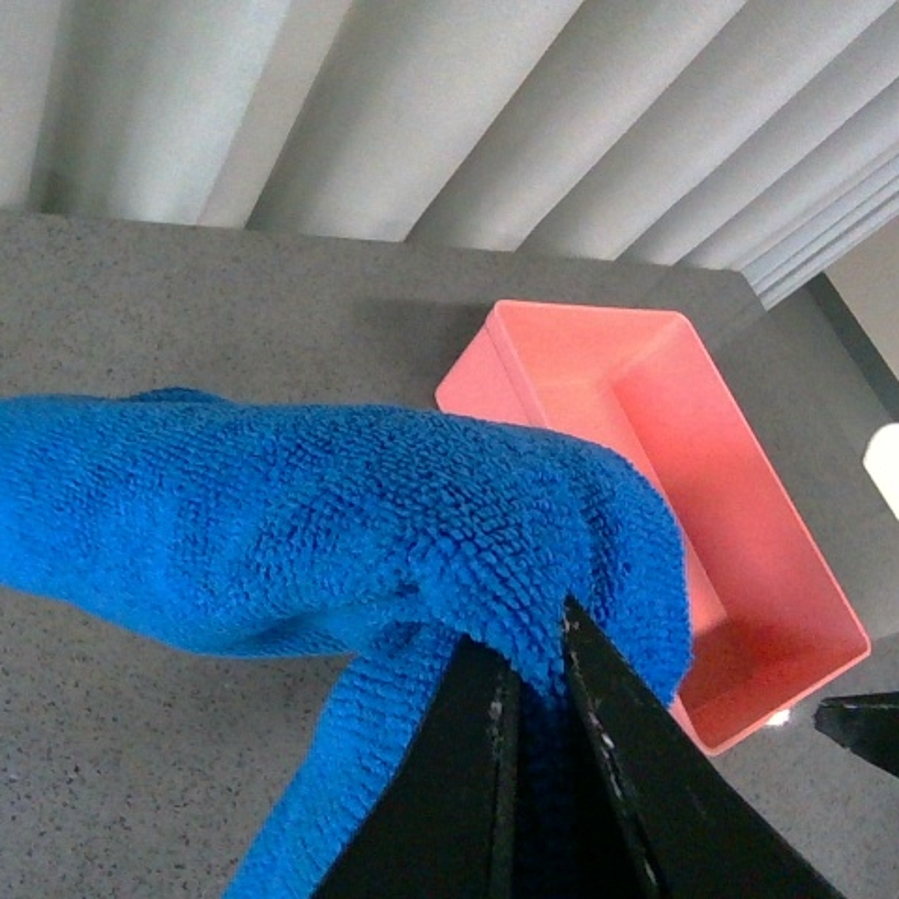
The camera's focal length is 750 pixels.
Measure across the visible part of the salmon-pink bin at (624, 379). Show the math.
Real size: about 36.6 cm
Edges: (517, 302), (811, 690)
Size in the image = sqrt((811 - 517)^2 + (690 - 302)^2) = 487 px
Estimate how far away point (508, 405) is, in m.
0.541
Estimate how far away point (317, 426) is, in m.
0.122
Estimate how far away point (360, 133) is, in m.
0.566
